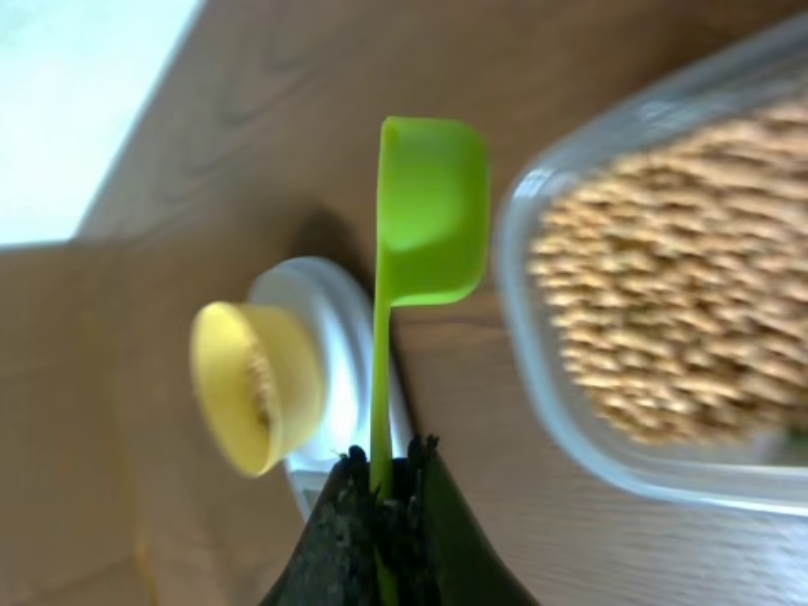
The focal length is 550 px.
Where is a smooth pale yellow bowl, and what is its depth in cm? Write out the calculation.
Location: (251, 329)
Edges: (239, 305), (278, 460)
Apparent size = √((278 - 239)² + (460 - 305)²) = 160 px
Real size ≈ 9.9 cm
Depth = focal length × real size / apparent size = 550 × 9.9 / 160 = 34.0 cm
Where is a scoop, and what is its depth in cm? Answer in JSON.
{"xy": [431, 174], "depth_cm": 11.3}
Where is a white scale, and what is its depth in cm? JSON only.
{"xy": [307, 285], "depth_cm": 36.1}
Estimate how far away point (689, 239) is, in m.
0.164
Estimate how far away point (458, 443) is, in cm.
33.0
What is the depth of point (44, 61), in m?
0.509
